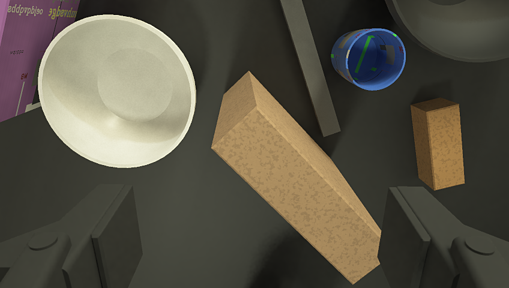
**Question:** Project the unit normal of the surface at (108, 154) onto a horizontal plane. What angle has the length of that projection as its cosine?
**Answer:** 8°

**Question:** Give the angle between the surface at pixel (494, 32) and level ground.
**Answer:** 48°

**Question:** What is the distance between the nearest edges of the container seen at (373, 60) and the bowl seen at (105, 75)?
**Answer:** 0.09 metres

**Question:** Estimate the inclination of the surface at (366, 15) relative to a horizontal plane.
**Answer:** 0°

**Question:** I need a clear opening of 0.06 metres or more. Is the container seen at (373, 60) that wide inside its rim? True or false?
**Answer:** false

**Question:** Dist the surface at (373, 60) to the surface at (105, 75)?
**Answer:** 0.18 metres

